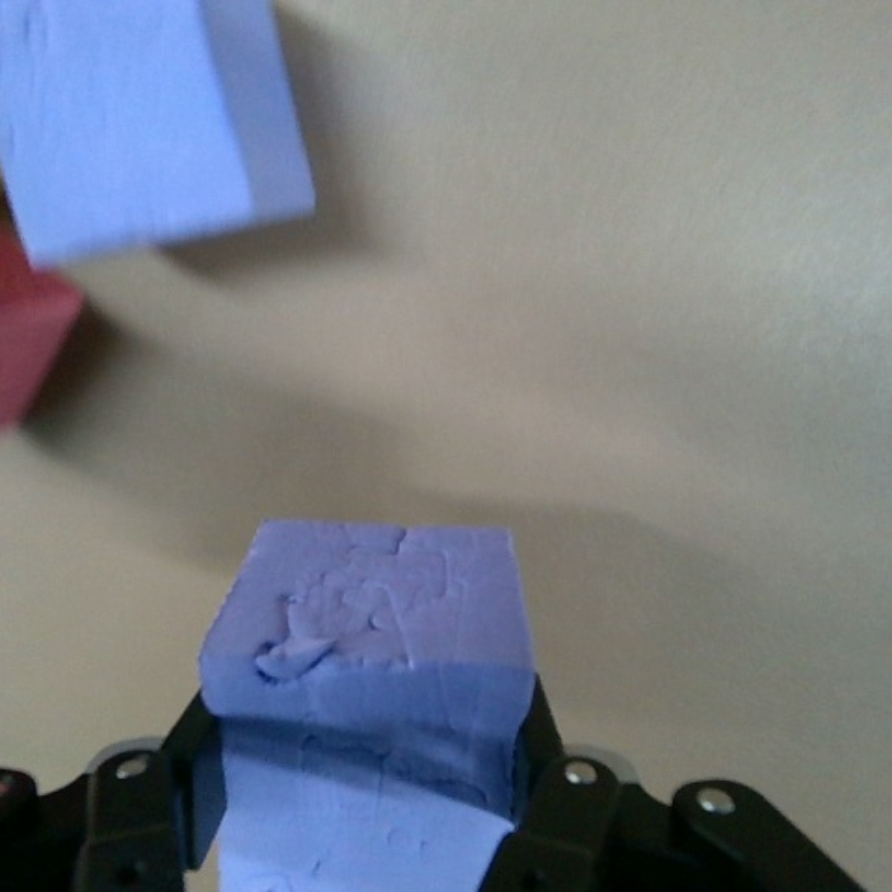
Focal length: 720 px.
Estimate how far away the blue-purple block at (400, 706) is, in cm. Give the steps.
True span ≈ 5.9 cm
Endpoints: (209, 706), (528, 706)
Span in the image = 528 - 209 = 319 px
Distance = focal length * true span / span in the image = 720 * 5.9 / 319 = 13.3 cm
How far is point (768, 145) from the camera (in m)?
0.199
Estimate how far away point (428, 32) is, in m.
0.200
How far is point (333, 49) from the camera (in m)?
0.205
